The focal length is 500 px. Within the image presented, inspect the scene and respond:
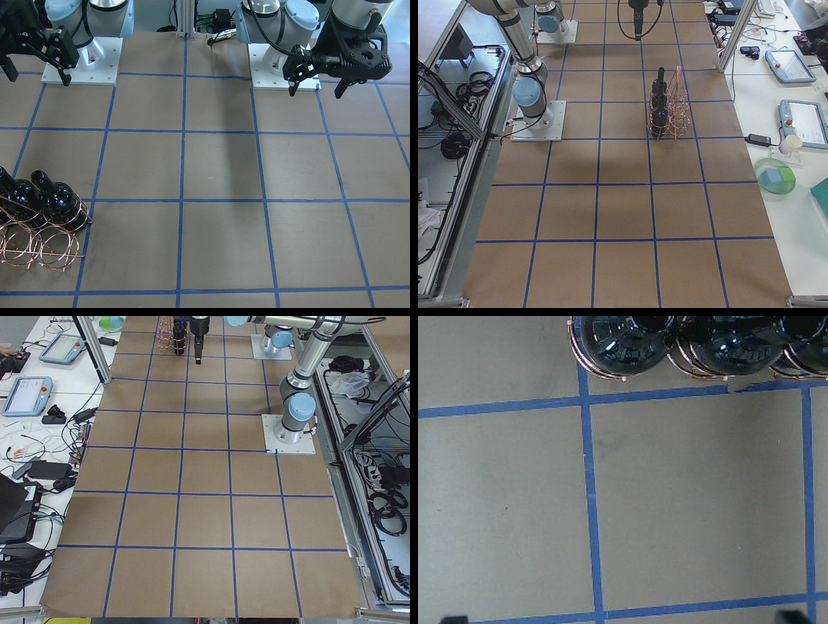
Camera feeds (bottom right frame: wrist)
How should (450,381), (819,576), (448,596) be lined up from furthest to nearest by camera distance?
1. (819,576)
2. (448,596)
3. (450,381)

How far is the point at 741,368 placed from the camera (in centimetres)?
37.8

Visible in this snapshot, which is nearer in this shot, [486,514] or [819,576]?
[486,514]

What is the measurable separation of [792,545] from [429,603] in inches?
15.95

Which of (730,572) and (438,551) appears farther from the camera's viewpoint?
(730,572)

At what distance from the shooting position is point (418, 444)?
1.686 feet

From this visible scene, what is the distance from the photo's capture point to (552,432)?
20.70 inches

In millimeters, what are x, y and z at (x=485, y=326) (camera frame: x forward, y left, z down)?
(501, 143, -149)

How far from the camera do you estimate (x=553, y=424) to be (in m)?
0.52

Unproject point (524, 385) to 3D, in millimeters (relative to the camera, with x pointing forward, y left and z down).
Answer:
(515, 104, -89)

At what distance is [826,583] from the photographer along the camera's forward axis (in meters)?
0.58

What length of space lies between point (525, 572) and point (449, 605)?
91 mm

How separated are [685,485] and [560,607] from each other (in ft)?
0.63

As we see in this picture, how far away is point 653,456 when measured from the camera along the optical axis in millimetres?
541

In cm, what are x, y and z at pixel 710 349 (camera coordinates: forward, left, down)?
(37.5, -6.6, -9.0)

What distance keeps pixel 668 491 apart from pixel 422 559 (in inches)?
10.91

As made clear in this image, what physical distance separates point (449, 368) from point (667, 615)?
0.36 m

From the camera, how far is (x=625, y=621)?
56.8 centimetres

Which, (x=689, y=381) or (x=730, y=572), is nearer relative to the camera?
(x=689, y=381)

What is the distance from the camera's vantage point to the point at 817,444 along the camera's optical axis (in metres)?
0.56

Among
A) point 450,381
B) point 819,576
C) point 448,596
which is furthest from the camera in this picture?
point 819,576

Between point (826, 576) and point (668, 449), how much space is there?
0.752 ft

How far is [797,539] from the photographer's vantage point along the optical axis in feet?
1.88
